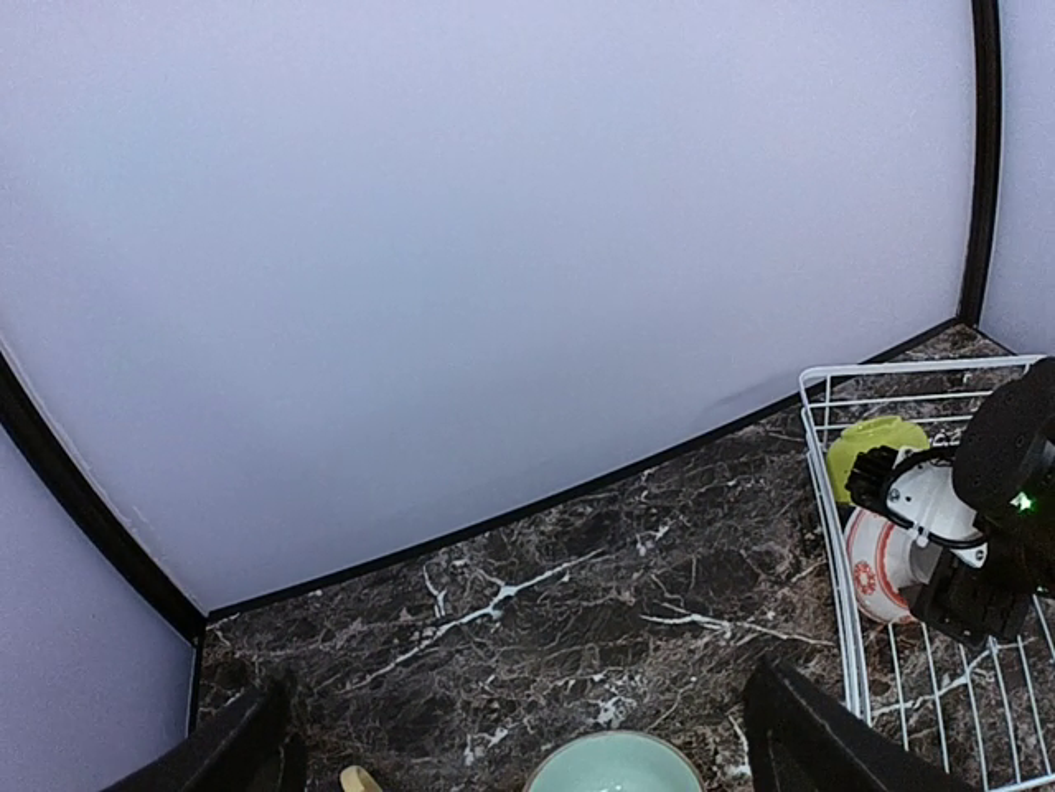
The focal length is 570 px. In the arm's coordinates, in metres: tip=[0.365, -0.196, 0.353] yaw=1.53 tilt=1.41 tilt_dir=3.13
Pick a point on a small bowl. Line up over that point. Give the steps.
Small bowl: pixel (610, 759)
Spot straight below the gripper: below the image
Error right in the image ~ -0.003 m
Error up in the image ~ 0.090 m
Image right, in the arm's axes = (cos(yaw), sin(yaw)) = (cos(1.53), sin(1.53)) = (0.041, 0.999)
Image up, in the arm's axes = (-sin(yaw), cos(yaw)) = (-0.999, 0.041)
Move = error right * image right + error up * image up = -0.003 * (0.041, 0.999) + 0.090 * (-0.999, 0.041) = (-0.090, 0.001) m
Goal = tip + move = (0.365, -0.196) + (-0.090, 0.001) = (0.275, -0.195) m
Distance to move = sqrt((-0.090)**2 + 0.001**2) = 0.090 m
Already lined up (within 0.02 m)? 0.090 >= 0.02, so no
